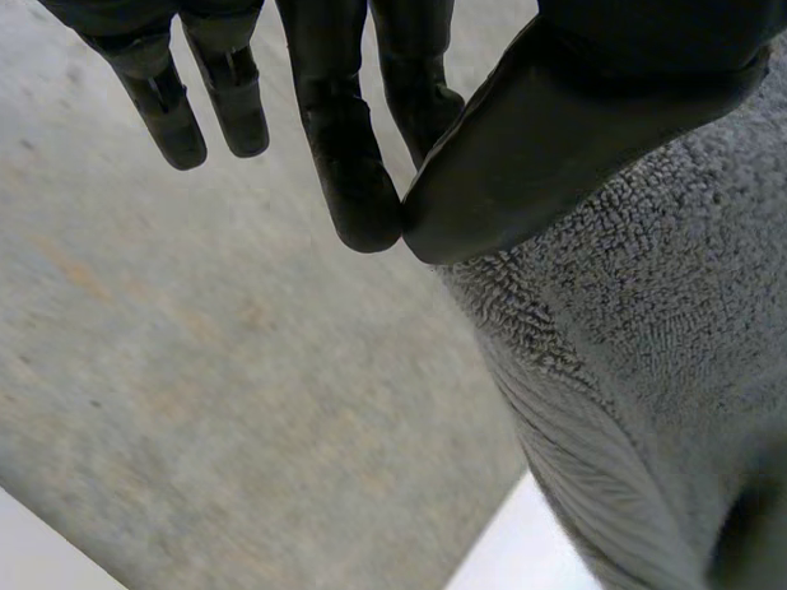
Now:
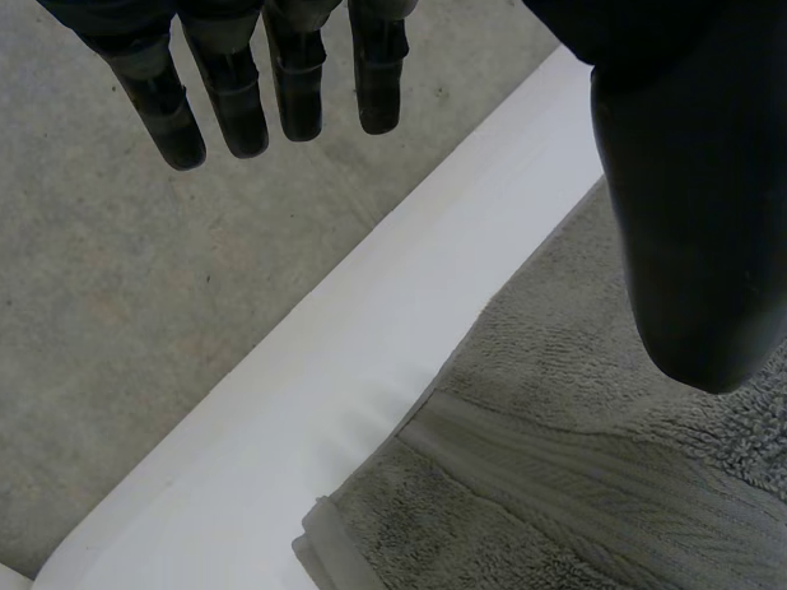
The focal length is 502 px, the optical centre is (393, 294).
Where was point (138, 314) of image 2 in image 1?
[400, 484]
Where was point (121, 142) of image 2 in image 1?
[373, 335]
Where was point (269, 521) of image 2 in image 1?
out of view
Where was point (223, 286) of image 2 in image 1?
[468, 448]
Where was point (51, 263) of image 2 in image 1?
[331, 448]
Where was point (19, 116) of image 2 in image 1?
[301, 330]
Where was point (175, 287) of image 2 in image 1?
[428, 455]
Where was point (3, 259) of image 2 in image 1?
[297, 450]
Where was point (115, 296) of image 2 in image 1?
[381, 470]
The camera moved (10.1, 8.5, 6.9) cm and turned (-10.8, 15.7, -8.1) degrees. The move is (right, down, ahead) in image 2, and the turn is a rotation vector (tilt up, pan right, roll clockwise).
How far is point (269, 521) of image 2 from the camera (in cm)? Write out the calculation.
Match in image 1: out of view, so can't triangulate
Estimated depth: about 34.1 cm
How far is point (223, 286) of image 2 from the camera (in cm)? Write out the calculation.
Match in image 1: (468, 448)
Lens distortion: small
With the camera's turn undone = (468, 448) rotated by (10.8, -15.7, 8.1) degrees = (314, 348)
Parallax in x = 314 - 223 = 91 px
Pixels from centre = 314 - 393 = -79 px
Depth = (focal length * move right - pixels from centre * move ahead) / parallax = (502 * 10.1 - (-79) * 6.9) / 91 = (5070.2 - (-545.1)) / 91 = 5615.3 / 91 = 61.7 cm
